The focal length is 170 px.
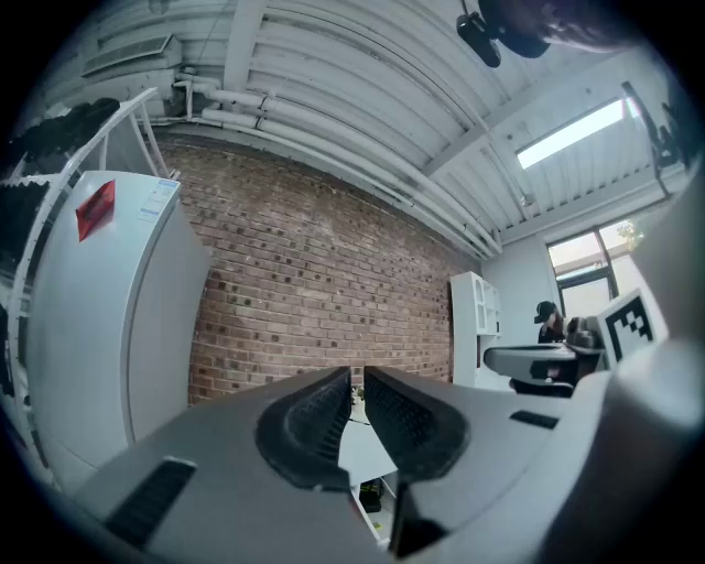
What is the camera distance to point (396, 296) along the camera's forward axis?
136.8 centimetres

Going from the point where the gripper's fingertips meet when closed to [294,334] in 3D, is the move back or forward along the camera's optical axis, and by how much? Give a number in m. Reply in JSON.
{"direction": "forward", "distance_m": 0.811}

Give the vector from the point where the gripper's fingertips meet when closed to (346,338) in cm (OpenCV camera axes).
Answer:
(-6.0, 31.6, 96.0)

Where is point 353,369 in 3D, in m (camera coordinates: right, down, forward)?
(-0.008, 0.580, 1.038)

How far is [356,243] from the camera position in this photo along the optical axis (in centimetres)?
129.6

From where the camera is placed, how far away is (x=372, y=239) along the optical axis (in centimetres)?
139.2

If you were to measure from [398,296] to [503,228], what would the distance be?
2.542 metres

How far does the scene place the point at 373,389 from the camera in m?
0.094

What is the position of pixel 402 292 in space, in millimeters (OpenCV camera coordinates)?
(423, 81, 1418)

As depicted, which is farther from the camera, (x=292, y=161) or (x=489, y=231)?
(x=489, y=231)

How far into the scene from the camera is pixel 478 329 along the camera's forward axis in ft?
4.600

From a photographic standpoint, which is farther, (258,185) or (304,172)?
(304,172)

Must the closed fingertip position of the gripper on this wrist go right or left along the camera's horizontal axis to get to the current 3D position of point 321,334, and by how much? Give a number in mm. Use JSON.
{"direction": "left", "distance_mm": 214}

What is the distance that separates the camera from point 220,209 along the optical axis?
84.5 centimetres

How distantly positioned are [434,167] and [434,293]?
4.230ft

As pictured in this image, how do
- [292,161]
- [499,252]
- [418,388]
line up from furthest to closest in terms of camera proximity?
[499,252], [292,161], [418,388]

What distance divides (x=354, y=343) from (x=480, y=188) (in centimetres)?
232.5

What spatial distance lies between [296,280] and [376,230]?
840 millimetres

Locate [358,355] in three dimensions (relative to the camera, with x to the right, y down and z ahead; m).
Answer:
(0.029, 0.494, 1.082)

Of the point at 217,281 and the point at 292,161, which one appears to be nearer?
the point at 217,281

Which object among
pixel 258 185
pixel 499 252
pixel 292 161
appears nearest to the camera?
pixel 258 185

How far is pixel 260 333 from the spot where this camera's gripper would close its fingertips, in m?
0.921

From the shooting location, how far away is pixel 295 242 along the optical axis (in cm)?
105.4

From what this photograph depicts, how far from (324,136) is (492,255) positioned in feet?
9.577

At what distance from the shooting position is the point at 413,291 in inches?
58.66

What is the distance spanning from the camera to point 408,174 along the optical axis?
1.265 metres

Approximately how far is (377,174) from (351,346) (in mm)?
1395
